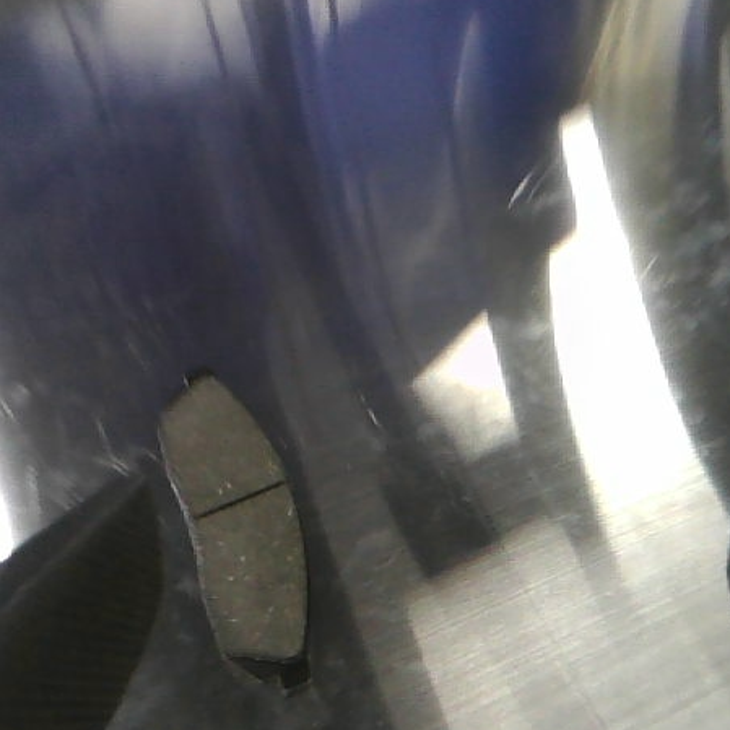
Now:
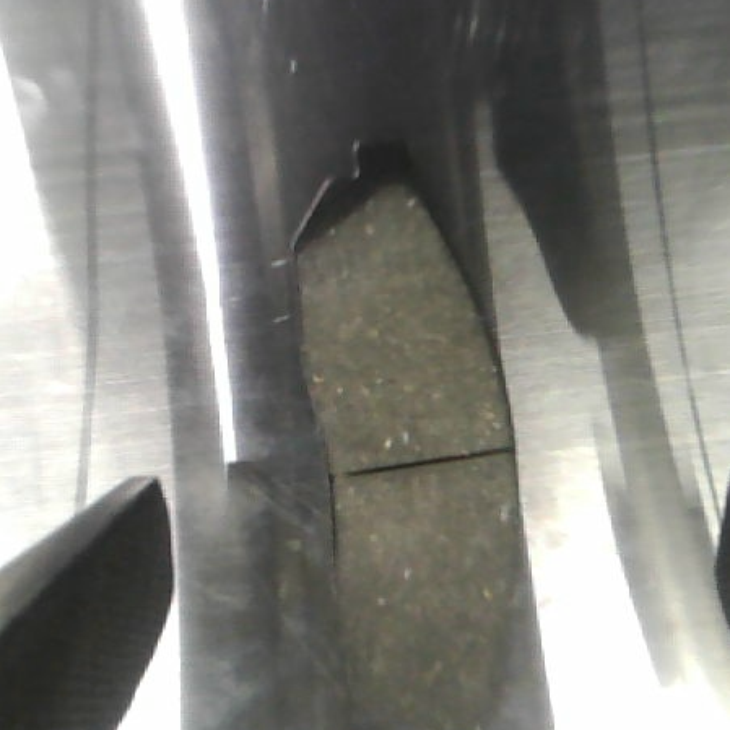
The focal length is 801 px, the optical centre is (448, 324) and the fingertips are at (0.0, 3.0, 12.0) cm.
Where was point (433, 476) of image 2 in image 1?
[247, 502]
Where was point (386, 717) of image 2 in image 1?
[245, 651]
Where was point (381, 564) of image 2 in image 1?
[227, 557]
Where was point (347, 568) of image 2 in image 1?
[207, 563]
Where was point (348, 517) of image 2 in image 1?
[205, 535]
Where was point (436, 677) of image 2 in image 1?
[271, 616]
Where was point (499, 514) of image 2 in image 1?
[287, 513]
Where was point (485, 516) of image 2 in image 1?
[280, 515]
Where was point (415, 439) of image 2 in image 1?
[234, 486]
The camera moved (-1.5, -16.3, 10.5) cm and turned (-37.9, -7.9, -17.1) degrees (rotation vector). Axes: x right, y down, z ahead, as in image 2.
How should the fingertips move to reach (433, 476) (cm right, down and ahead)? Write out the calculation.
Same point in image 1: (247, 502)
Lens distortion: small
Without the rotation = (247, 502) rotated by (37.9, 7.9, 17.1) degrees = (389, -104)
Disparity in y = -104 - 476 = -580 px
Pixels from centre = -104 - 324 = -428 px
Depth = (focal length × move down - pixels from centre × move ahead) / disparity = (801 × (-16.3) - (-428) × 10.5) / (-580) = (-13056.3 - (-4494)) / (-580) = -8562.3 / (-580) = 14.8 cm
Right of the camera = (x - centre x) × depth / focal length = (433 - 448) × 14.8 / 801 = -0.3 cm
Down from the camera = (y - centre y) × depth / focal length = (476 - 324) × 14.8 / 801 = 2.8 cm
Offset = (right, down, depth) - fingertips = (-0.3, 2.8, 14.8) - (0.0, 3.0, 12.0) = (-0.3, -0.2, 2.8) cm
Between the fingers? no
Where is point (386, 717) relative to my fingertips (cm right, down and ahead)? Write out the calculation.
Same point in image 1: (245, 651)
Lens distortion: small
Without the rotation = (245, 651) rotated by (37.9, 7.9, 17.1) degrees = (361, 50)
Disparity in y = 50 - 717 = -667 px
Pixels from centre = 50 - 324 = -274 px
Depth = (focal length × move down - pixels from centre × move ahead) / disparity = (801 × (-16.3) - (-274) × 10.5) / (-667) = (-13056.3 - (-2877)) / (-667) = -10179.3 / (-667) = 15.3 cm
Right of the camera = (x - centre x) × depth / focal length = (386 - 448) × 15.3 / 801 = -1.2 cm
Down from the camera = (y - centre y) × depth / focal length = (717 - 324) × 15.3 / 801 = 7.5 cm
Offset = (right, down, depth) - fingertips = (-1.2, 7.5, 15.3) - (0.0, 3.0, 12.0) = (-1.2, 4.5, 3.3) cm
Between the fingers? no
